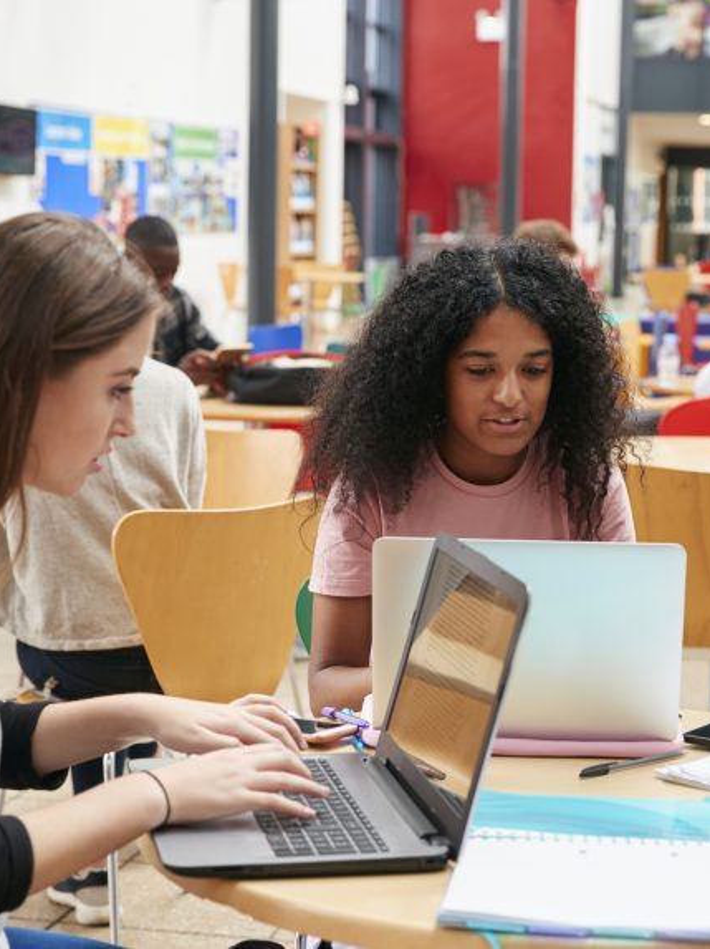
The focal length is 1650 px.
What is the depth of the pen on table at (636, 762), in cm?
173.3
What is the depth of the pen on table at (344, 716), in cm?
189.1
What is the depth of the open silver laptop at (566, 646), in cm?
172.1
